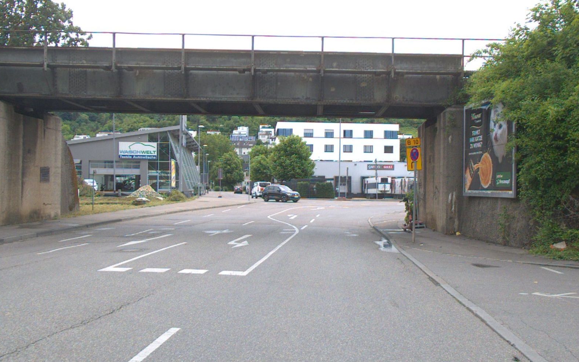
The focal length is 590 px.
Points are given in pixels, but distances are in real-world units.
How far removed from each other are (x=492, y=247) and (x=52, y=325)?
12262 mm

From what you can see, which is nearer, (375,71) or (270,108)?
(375,71)

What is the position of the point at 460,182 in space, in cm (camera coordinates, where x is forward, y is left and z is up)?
(2035, -592, -4)

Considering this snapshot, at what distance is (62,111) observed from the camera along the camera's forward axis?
2571 centimetres

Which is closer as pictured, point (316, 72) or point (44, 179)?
point (316, 72)

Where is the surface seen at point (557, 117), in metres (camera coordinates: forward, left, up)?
(14.14, -6.46, 1.46)

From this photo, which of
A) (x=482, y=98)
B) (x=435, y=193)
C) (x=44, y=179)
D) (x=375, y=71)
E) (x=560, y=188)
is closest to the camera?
(x=560, y=188)

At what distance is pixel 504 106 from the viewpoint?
15505 mm

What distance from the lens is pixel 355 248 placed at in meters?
16.4

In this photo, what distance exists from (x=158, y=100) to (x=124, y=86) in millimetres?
1407

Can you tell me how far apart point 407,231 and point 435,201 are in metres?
1.53

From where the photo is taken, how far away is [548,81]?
15.4 m

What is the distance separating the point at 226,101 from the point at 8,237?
836 cm

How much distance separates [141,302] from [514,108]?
437 inches

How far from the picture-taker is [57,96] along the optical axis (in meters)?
21.8

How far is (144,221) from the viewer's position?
2887cm

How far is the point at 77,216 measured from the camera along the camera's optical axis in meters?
28.8

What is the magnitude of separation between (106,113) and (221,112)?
4903 mm

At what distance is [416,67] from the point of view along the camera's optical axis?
2124cm

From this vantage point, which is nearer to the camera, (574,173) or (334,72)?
(574,173)

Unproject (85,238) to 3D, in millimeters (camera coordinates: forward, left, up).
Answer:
(19762, 6767, -1826)

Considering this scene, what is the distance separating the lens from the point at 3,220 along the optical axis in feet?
71.6

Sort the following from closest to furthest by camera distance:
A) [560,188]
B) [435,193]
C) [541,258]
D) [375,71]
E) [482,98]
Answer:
[541,258] → [560,188] → [482,98] → [375,71] → [435,193]
